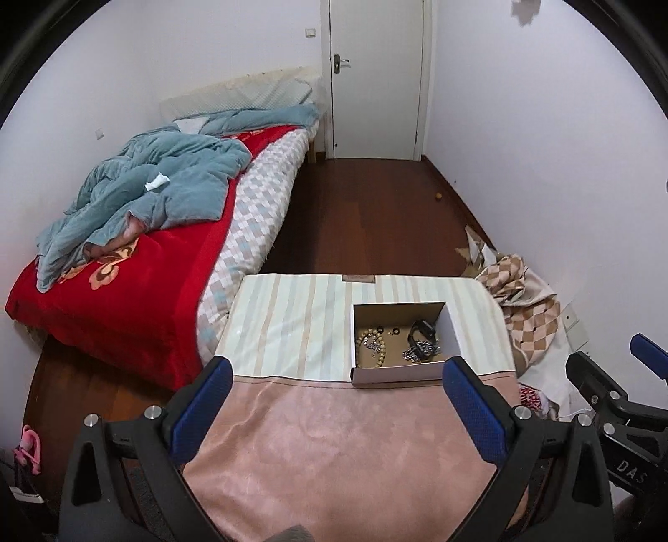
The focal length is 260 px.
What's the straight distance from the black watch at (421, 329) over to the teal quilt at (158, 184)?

I get 35.6 inches.

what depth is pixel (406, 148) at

Pixel (406, 148) sits about 84.6 inches away.

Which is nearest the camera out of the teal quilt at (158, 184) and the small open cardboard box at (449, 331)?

the small open cardboard box

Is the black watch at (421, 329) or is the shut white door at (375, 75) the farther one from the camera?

The shut white door, by depth.

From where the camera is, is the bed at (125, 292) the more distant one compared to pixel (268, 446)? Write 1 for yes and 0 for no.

1

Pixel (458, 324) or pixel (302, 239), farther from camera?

It would be pixel (302, 239).

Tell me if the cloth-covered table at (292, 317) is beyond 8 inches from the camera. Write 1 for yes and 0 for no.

1

